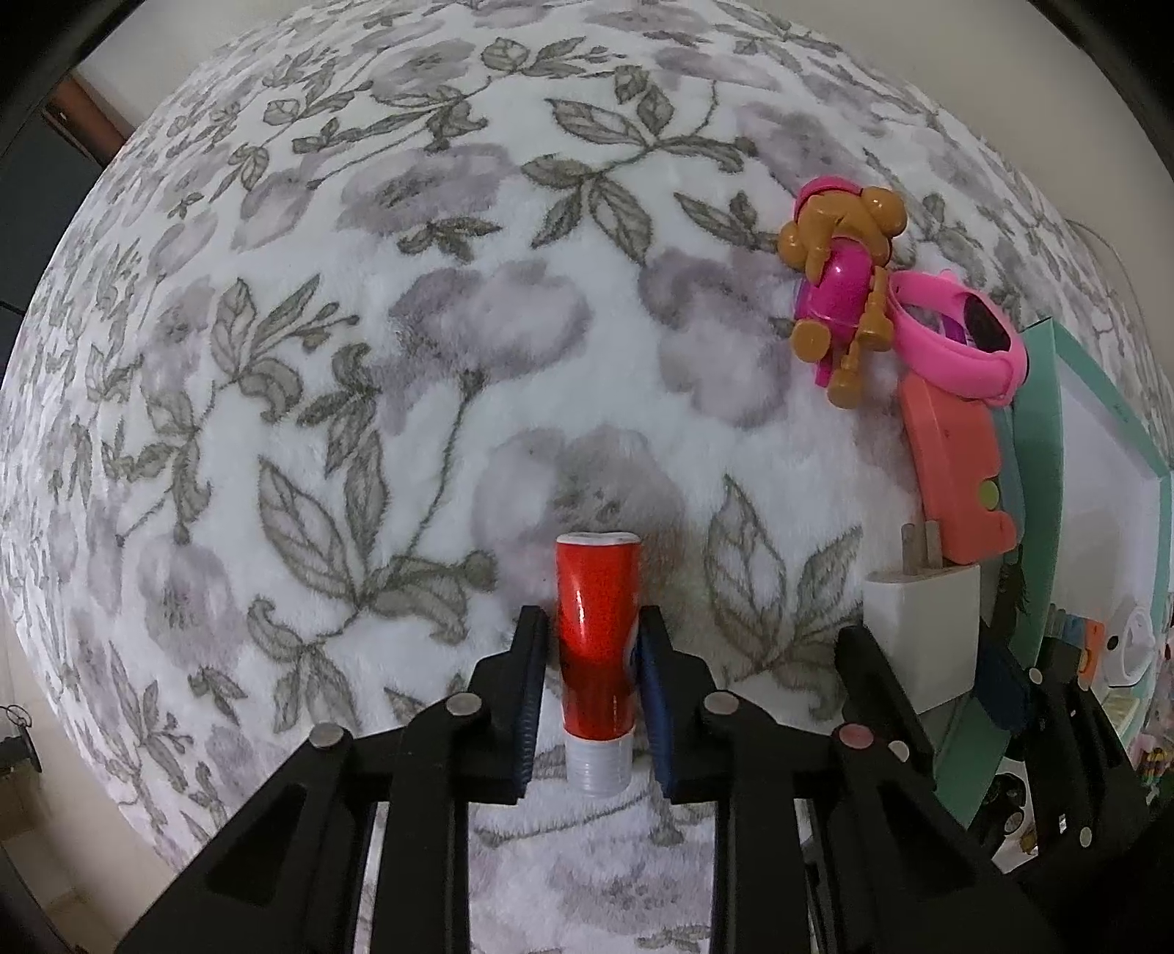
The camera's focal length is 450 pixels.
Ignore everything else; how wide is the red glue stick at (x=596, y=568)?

17mm.

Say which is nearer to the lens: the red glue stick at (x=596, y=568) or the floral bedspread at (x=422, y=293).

The red glue stick.

